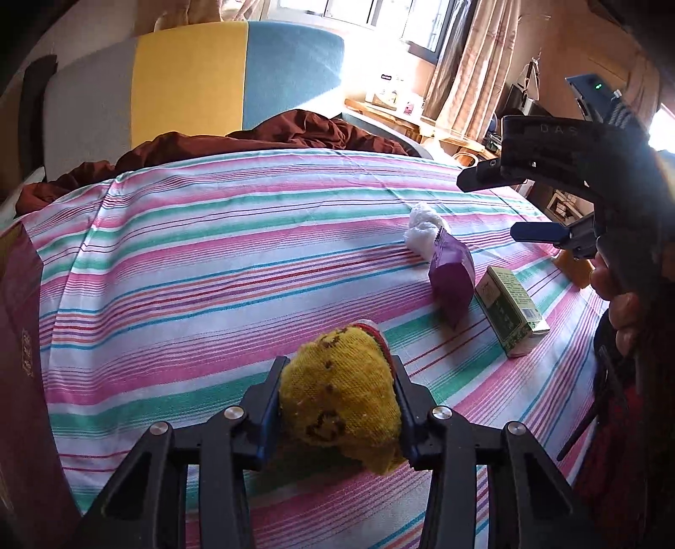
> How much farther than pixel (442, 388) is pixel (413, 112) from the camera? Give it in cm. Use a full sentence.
How much farther pixel (413, 112) is than pixel (442, 388) from the camera: 94.6 centimetres.
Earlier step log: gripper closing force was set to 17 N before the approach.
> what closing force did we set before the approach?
The closing force was set to 17 N.
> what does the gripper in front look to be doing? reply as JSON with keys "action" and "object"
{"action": "grasping", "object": "yellow fabric item"}
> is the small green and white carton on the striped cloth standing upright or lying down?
It's lying down on the cloth.
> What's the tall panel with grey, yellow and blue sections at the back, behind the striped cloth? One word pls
Headboard
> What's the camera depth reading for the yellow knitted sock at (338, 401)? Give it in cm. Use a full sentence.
The range from the camera to the yellow knitted sock at (338, 401) is 8.1 centimetres.
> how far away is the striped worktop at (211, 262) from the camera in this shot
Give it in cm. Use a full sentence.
The distance between the lens and the striped worktop at (211, 262) is 16.6 centimetres.
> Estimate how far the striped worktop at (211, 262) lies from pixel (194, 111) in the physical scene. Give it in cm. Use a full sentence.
In the real scene, pixel (194, 111) and the striped worktop at (211, 262) are separated by 75.4 centimetres, point to point.
